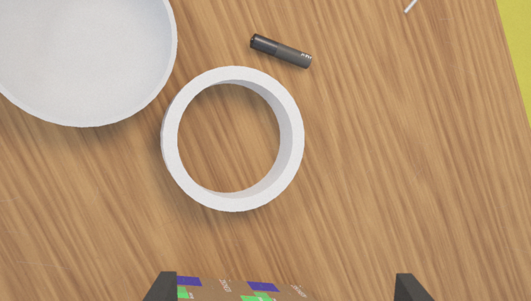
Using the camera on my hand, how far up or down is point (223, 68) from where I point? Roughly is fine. up 83 mm
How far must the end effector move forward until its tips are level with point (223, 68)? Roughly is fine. about 119 mm
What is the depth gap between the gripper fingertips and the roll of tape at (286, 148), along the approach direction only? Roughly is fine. about 133 mm
